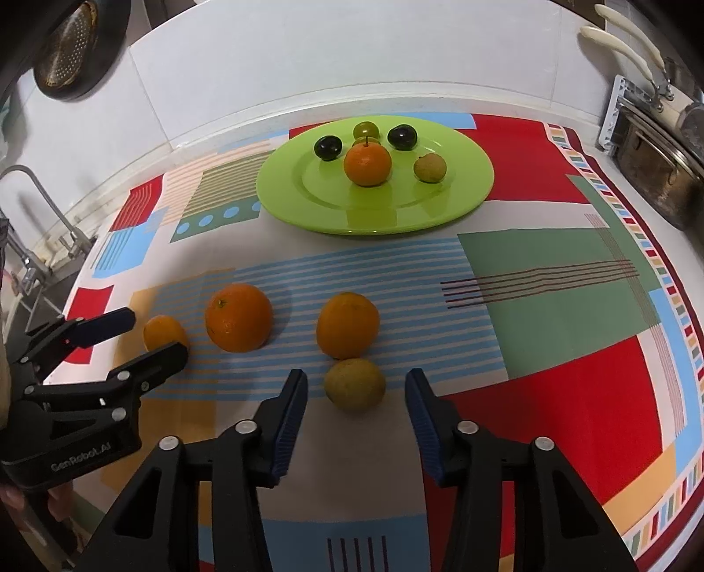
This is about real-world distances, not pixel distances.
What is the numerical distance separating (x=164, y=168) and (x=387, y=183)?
33.7 cm

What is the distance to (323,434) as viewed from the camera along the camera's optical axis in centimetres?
12.3

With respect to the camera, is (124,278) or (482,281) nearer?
(482,281)

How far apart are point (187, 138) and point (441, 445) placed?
0.438 m

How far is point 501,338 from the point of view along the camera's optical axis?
5.44 inches

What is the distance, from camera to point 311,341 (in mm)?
152

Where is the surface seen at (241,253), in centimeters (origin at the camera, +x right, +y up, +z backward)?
(-9.0, 3.8, -19.7)

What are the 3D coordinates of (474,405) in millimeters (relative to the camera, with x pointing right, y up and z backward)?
(60, -52, -122)

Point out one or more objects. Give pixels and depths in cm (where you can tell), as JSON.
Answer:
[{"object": "yellow-green fruit", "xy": [355, 384], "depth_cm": 11.4}, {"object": "tap", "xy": [31, 263]}, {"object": "small brownish-green fruit", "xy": [430, 167], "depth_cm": 19.6}, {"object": "green plate", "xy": [462, 194], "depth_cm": 18.3}, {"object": "medium orange", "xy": [348, 324], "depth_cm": 12.7}]

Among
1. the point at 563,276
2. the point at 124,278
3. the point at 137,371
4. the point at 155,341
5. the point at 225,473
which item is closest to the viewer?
the point at 225,473

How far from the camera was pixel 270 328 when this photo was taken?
146mm

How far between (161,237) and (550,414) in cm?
36.4

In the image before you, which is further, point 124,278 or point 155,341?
point 124,278

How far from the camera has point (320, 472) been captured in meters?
0.113

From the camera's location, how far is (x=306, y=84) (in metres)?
0.251

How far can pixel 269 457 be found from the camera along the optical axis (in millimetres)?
68

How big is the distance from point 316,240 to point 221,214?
0.116m

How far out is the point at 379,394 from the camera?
0.116 m
